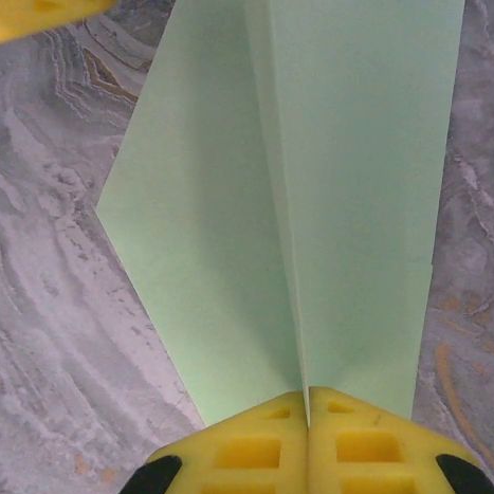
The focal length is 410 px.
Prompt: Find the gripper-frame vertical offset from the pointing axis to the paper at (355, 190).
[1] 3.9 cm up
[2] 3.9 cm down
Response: [1] 3.9 cm up

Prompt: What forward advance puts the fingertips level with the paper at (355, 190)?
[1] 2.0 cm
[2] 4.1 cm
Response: [2] 4.1 cm

